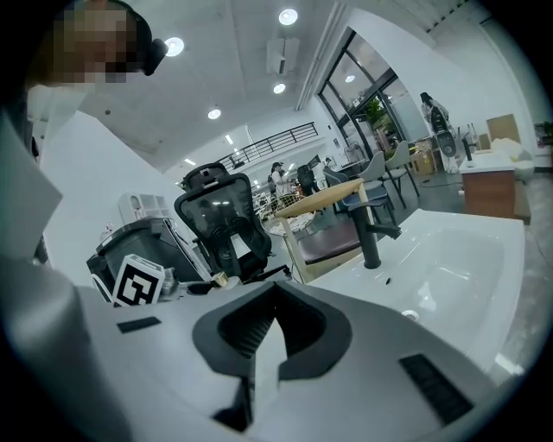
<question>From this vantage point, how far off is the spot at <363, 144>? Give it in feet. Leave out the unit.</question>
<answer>12.5</answer>
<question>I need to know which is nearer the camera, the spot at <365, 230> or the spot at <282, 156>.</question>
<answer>spot at <365, 230></answer>
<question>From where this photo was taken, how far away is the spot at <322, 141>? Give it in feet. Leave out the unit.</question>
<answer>16.9</answer>
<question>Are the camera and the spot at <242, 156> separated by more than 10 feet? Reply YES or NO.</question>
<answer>YES.</answer>
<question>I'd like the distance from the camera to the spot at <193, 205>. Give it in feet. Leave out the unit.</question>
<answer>2.4</answer>
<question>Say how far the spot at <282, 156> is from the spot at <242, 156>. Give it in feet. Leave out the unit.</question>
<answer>5.8</answer>
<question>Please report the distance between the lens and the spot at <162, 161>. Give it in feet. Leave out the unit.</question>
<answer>14.1</answer>
